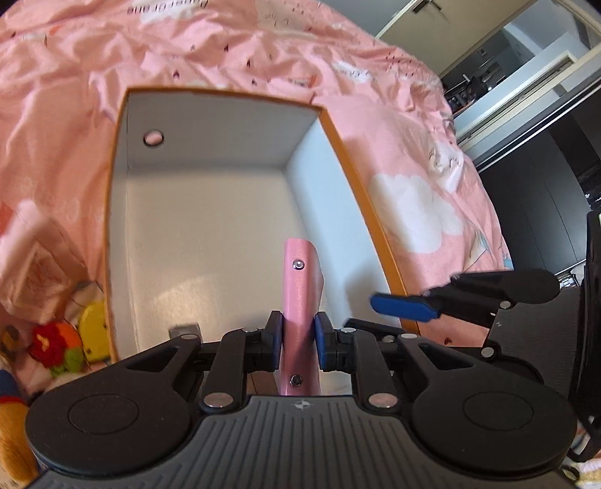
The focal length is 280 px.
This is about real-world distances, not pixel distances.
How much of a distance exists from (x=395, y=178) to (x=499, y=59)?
5.530m

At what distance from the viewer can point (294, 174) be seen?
36.1cm

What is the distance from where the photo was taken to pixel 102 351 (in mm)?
188

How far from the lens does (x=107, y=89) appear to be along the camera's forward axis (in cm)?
23.5

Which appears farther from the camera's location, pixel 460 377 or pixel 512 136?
pixel 512 136

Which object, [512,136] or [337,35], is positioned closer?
[337,35]

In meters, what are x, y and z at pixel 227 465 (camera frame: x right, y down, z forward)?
(-0.013, 0.038, 0.038)

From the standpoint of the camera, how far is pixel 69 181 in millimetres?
200

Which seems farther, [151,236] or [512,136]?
[512,136]

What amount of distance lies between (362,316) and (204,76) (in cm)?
39.4

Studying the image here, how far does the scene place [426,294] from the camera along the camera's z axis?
19.2 centimetres

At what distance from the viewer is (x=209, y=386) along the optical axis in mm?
65

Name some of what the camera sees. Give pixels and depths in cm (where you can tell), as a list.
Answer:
- pink quilt (413,195): 32.6 cm
- pink pouch (34,270)
- dark box (184,331)
- pink snap-button card holder (301,297): 14.7 cm
- orange box (361,180)

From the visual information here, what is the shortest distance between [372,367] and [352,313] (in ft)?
0.769

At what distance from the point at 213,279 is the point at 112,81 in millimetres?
287

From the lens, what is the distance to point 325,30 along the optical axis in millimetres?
709

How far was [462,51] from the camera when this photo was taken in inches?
61.05

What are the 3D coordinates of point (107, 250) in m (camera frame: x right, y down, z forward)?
(-0.116, -0.001, 0.138)
